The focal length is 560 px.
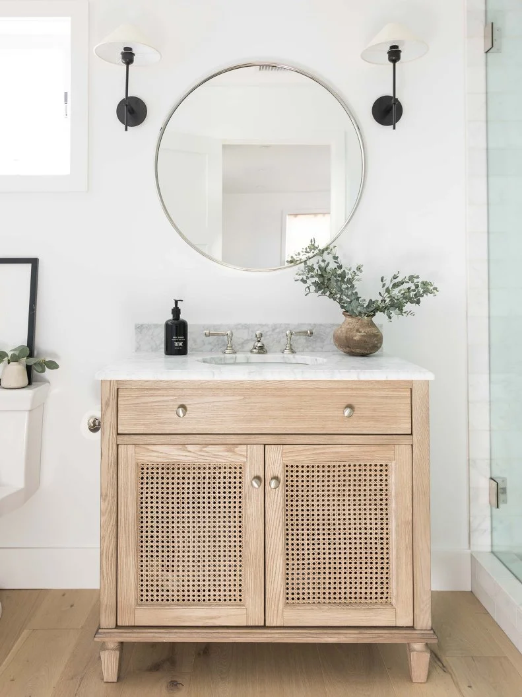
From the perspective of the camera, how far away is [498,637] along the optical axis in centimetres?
177

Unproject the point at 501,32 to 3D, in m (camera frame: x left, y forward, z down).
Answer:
(-0.84, 1.96, -1.11)

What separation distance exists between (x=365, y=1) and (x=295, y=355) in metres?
1.33

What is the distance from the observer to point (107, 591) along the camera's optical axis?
1532 millimetres

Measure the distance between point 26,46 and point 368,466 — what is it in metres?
2.05

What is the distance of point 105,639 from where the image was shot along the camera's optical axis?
1.53 m

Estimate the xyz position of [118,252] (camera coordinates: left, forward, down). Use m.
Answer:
(0.53, 2.10, -0.36)

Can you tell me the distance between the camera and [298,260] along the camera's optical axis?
2086mm

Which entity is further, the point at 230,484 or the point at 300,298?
the point at 300,298

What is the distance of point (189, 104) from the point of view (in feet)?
6.77

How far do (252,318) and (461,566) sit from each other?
122cm

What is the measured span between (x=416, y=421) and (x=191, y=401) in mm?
623

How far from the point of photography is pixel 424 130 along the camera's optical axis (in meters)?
2.09

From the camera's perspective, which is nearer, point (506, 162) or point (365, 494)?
point (365, 494)

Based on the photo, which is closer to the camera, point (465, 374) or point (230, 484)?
point (230, 484)

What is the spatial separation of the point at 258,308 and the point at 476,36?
1291 millimetres

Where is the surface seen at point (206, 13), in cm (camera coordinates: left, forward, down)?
(20, 207, -124)

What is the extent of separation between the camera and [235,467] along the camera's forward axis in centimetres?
154

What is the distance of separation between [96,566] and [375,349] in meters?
1.31

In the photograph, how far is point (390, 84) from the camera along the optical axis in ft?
6.81

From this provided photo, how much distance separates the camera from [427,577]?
152cm
